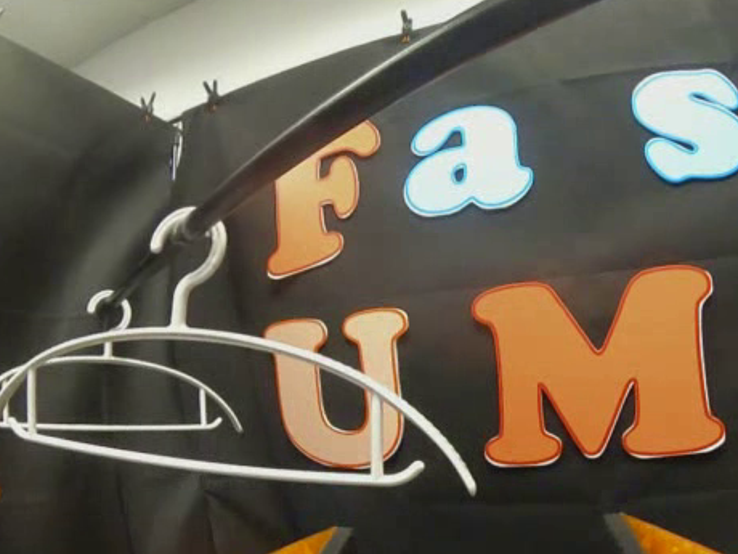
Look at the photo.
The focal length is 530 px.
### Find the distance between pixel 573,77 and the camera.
863 millimetres

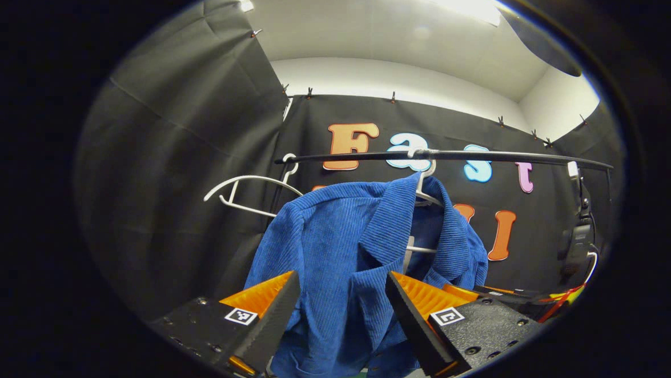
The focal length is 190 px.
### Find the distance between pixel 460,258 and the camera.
207 millimetres

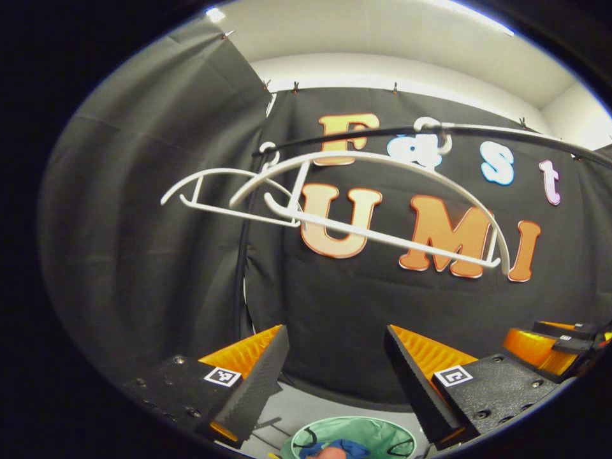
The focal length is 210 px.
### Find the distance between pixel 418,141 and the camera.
680 millimetres

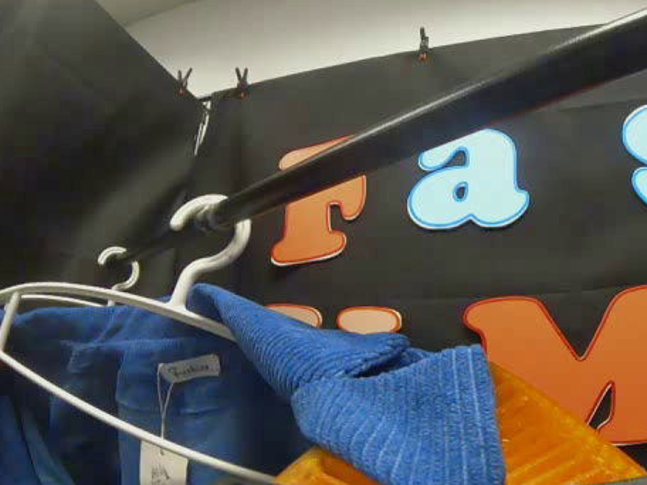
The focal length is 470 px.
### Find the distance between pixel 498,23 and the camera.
1452 millimetres

